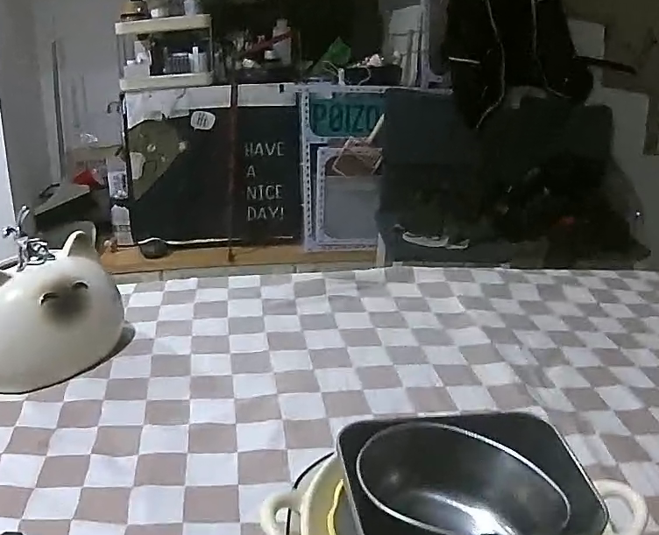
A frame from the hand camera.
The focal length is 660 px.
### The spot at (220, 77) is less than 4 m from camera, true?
yes

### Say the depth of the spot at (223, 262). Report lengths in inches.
Depth: 94.4 in.

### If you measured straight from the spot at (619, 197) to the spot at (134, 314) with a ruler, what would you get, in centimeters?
227.8 cm or so.

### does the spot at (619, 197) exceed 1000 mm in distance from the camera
yes

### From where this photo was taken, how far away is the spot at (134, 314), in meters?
Approximately 0.731 m.

